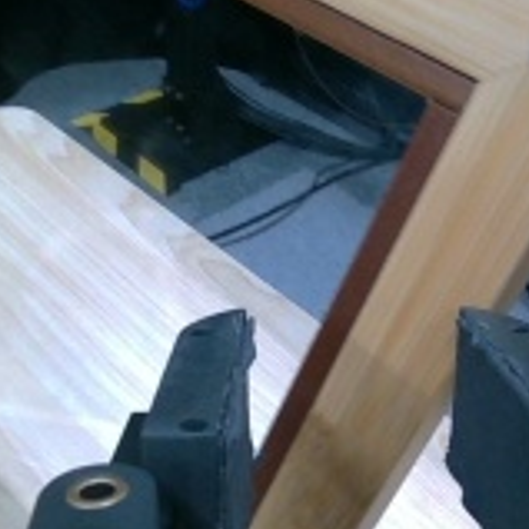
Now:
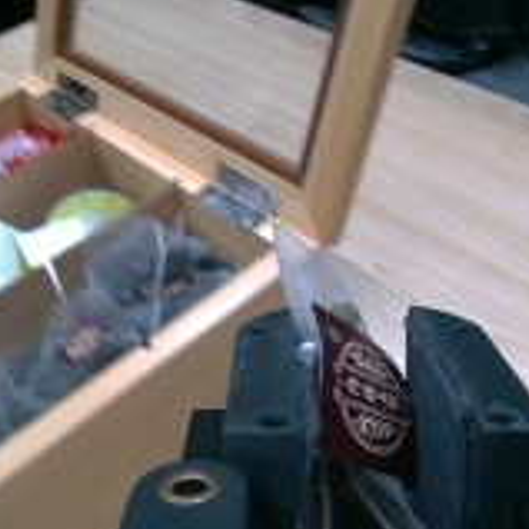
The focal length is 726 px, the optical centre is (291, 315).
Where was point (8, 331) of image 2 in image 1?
out of view
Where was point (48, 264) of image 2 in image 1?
out of view
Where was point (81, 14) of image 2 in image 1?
out of view
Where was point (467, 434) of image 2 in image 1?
on the gripper
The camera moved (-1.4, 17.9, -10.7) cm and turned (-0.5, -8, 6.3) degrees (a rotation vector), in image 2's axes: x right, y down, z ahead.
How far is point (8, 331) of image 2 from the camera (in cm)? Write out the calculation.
Same point in image 1: out of view, so can't triangulate
Depth by eye ≈ 29.7 cm
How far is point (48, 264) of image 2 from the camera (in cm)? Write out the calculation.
Same point in image 1: out of view, so can't triangulate
Depth by eye ≈ 29.9 cm
